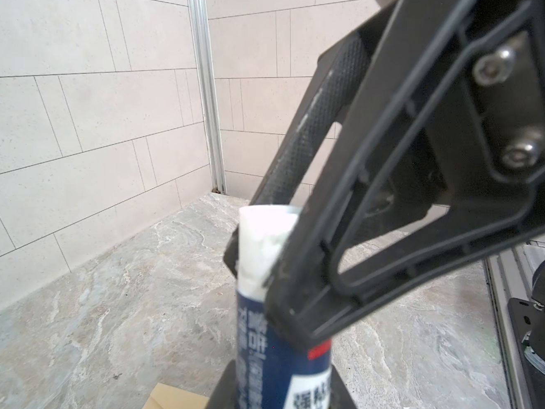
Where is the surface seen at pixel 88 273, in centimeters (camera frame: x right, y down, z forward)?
(-36.0, 12.6, 54.3)

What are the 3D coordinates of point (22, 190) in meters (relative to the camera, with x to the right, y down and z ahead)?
(-0.440, -0.023, 0.496)

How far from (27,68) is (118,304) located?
0.401 metres

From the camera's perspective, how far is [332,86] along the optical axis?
0.092m

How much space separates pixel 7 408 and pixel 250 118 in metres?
0.696

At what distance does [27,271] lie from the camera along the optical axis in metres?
0.516

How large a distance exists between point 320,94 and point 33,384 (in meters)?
0.480

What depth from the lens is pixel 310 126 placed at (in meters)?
0.088

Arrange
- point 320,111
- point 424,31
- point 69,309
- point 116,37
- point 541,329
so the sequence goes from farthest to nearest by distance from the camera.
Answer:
point 116,37, point 69,309, point 541,329, point 320,111, point 424,31

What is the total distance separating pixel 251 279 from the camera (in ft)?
0.212

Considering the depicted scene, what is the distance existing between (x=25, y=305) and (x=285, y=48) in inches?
27.98

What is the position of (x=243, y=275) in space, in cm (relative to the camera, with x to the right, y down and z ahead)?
(-0.7, 1.6, 6.6)

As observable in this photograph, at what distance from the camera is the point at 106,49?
0.578 metres

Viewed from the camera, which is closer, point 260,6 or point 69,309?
point 69,309

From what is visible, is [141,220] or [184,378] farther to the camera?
[141,220]

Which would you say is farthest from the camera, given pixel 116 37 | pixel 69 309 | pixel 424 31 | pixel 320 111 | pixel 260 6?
pixel 260 6

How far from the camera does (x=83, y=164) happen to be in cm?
57.3

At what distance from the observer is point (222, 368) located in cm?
35.4

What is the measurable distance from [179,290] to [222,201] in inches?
13.82

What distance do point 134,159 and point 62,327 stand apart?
367 millimetres

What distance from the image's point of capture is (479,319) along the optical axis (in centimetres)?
40.4

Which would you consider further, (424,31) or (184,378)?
(184,378)

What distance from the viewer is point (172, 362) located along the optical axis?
0.365m
